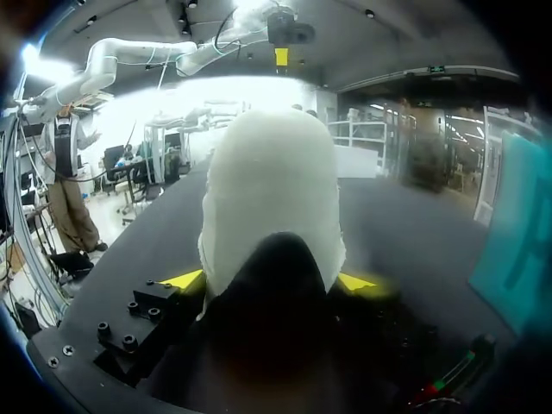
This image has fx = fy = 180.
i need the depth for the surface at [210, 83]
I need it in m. Relative to the camera, the surface at [210, 83] sits at a depth of 3.383 m.
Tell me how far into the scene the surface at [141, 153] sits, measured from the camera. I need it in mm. The surface at [141, 153] sits 1713 mm from the camera.
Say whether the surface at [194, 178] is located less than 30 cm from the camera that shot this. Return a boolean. False
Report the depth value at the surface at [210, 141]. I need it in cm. The surface at [210, 141] sits 372.0 cm from the camera.
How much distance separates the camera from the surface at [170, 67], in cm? The camera sees the surface at [170, 67] at a depth of 289.9 cm.
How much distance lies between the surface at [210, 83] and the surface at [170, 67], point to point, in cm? The distance separating the surface at [210, 83] and the surface at [170, 67] is roughly 119.8 cm.
